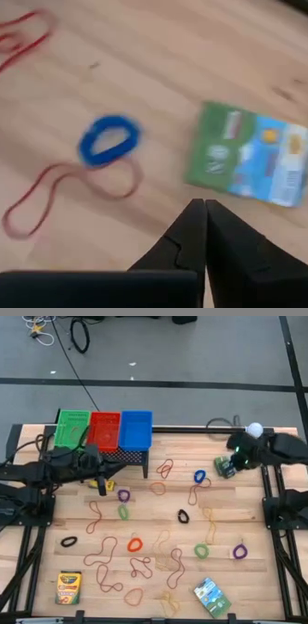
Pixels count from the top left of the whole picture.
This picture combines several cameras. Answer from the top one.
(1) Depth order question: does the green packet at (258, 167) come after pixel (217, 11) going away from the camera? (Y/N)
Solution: N
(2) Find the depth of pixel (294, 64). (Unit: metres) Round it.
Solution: 0.29 metres
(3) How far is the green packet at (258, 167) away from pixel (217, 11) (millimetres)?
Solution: 163 millimetres
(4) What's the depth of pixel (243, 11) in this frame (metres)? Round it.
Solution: 0.30 metres
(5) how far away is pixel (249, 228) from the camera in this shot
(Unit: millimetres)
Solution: 78 millimetres
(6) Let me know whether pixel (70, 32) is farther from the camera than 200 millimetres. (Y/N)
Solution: Y
